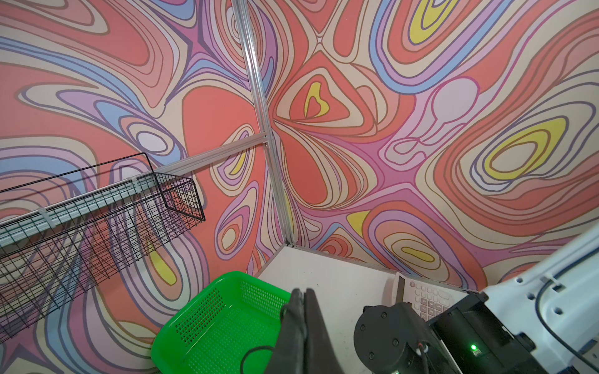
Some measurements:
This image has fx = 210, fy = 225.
distance camera the spot at pixel x=66, y=46
1. 4.6 in 2. 15.4 in 3. 28.1 in 4. 8.4 in
Answer: 2. 15.4 in
Tell me the distance from the viewpoint to the spot at pixel x=93, y=208.
1. 15.5 in 2. 23.7 in
Answer: 1. 15.5 in
For this photo, is the spot at pixel x=399, y=336 or the spot at pixel x=183, y=119 closer to the camera?
1. the spot at pixel x=183, y=119 2. the spot at pixel x=399, y=336
Answer: 2. the spot at pixel x=399, y=336
